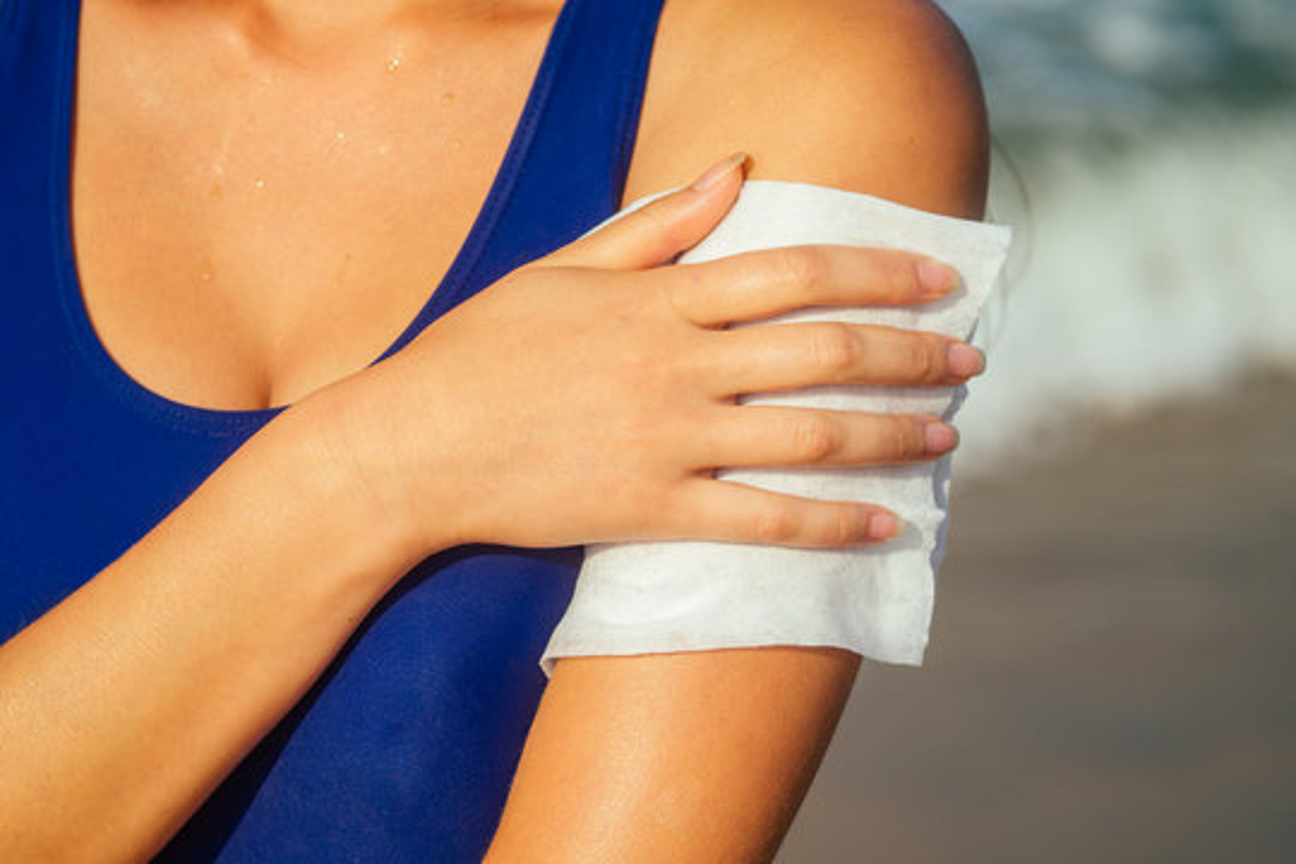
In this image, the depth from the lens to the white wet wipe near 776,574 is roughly 66.7 centimeters.
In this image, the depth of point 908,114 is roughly 69.6 centimeters.
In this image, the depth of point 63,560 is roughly 73.3 centimeters.
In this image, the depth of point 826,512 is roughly 66.2 centimeters.
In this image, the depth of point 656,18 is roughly 74.7 centimeters.
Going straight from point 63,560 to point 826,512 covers 24.0 centimeters.
